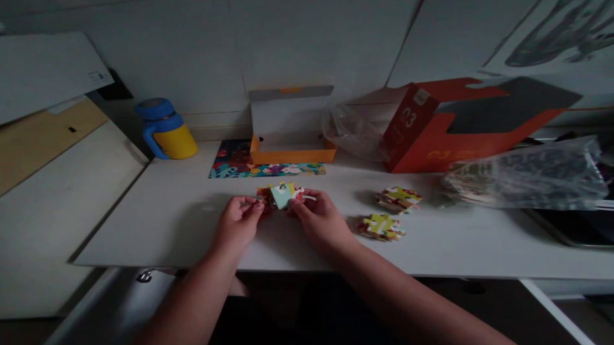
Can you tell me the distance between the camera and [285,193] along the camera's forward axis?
375 millimetres

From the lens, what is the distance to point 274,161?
56.0 cm

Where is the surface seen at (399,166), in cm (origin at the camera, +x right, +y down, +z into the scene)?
(21.0, -1.8, 53.8)

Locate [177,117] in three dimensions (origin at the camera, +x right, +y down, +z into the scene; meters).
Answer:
(-0.338, -0.193, 0.482)

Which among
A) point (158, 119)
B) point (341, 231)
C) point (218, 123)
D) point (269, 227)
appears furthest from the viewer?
point (218, 123)

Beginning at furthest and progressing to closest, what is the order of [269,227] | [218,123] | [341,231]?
1. [218,123]
2. [269,227]
3. [341,231]

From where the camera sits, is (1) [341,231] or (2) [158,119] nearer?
(1) [341,231]

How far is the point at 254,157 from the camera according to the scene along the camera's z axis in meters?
0.55

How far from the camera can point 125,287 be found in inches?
14.74

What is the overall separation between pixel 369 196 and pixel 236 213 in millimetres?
295

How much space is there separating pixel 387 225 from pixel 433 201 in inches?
6.45

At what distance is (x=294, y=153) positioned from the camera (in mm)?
560

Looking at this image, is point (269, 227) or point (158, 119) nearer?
point (269, 227)

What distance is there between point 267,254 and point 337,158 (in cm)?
36.3

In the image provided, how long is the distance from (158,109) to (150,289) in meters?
0.63

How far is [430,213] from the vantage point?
18.99 inches

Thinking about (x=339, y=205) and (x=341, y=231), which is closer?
(x=341, y=231)

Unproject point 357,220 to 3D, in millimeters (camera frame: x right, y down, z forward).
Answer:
(97, 128, 428)

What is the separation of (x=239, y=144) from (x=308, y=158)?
237 mm

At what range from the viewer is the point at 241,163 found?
21.70 inches

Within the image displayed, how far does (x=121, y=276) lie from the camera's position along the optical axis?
0.36 metres

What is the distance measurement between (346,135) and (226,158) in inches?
13.27

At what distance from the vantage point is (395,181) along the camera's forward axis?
0.54 m
